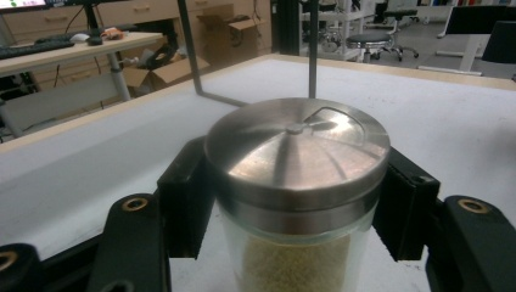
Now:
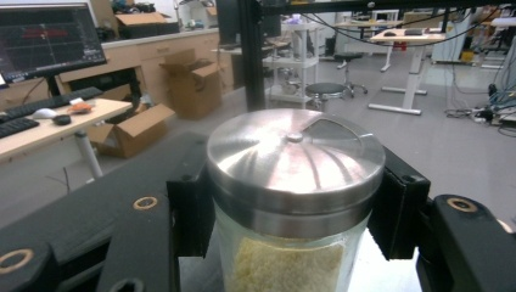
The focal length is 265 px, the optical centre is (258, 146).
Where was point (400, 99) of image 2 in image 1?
[457, 62]
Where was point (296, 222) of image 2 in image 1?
moved
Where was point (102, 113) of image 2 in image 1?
[132, 39]
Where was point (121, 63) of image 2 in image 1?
[159, 14]
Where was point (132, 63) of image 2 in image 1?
[170, 15]
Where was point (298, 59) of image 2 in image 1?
[342, 12]
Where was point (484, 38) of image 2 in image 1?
out of view
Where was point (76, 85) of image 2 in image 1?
hidden
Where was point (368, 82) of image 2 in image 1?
[420, 46]
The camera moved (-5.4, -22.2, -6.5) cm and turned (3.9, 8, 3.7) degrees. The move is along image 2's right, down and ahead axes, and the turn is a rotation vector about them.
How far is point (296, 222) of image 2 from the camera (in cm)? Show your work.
In image 1: it moved, so can't triangulate
Depth ≈ 6.5 cm
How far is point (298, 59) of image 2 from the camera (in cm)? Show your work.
In image 1: (342, 12)
Lens distortion: small
With the camera's turn undone = (342, 12) rotated by (-3.9, -8, -3.7) degrees = (293, 34)
Parallax in y = 34 - 59 = -25 px
Pixels from centre = 34 - 146 = -112 px
Depth = (focal length * move down - pixels from centre * move ahead) / parallax = (265 * (-22.2) - (-112) * (-6.5)) / (-25) = (-5883 - 728) / (-25) = -6611 / (-25) = 264.4 cm
